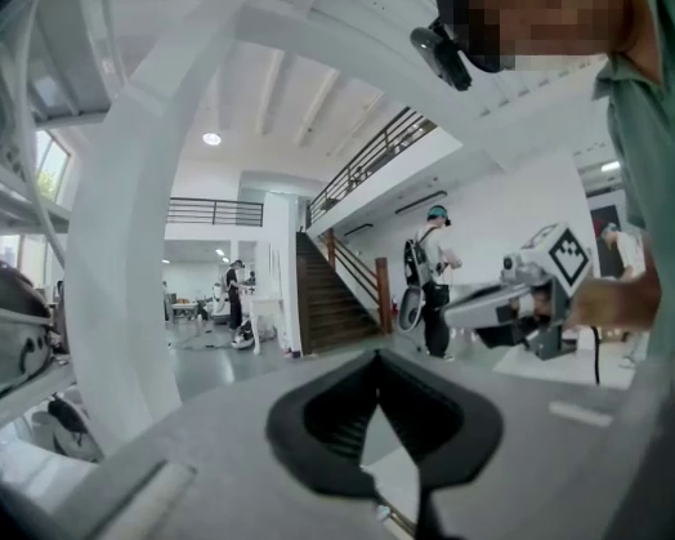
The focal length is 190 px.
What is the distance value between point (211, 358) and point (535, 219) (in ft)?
17.005

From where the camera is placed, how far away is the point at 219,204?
5897 mm

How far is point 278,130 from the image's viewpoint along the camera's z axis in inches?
244.08

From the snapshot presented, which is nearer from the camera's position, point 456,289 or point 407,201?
point 456,289

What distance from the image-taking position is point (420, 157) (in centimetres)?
250.7

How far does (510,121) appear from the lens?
51.66 inches

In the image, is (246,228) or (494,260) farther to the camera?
(246,228)

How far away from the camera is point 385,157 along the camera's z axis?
3.652 m

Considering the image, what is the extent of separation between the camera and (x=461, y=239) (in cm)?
313.2

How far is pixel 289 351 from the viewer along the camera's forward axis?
261.1cm

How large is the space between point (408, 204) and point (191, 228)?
20.985ft

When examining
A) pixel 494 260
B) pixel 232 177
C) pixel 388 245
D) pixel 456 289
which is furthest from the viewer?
pixel 232 177

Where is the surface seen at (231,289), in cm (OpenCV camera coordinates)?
(-237.6, 44.5, 414.9)

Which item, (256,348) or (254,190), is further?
(254,190)

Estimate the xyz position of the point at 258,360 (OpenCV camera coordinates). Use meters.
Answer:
(-1.086, 1.213, 2.467)

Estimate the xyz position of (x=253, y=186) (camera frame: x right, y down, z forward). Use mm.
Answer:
(-3424, -3256, 7119)

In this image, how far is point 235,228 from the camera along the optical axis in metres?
6.024

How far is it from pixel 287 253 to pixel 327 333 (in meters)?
1.410

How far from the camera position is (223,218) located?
19.403 feet

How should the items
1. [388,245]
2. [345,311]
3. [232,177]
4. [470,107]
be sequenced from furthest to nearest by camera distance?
[232,177], [388,245], [345,311], [470,107]

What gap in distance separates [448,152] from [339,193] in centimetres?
388.8

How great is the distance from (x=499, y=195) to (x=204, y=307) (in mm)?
7922

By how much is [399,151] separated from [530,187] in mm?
2415
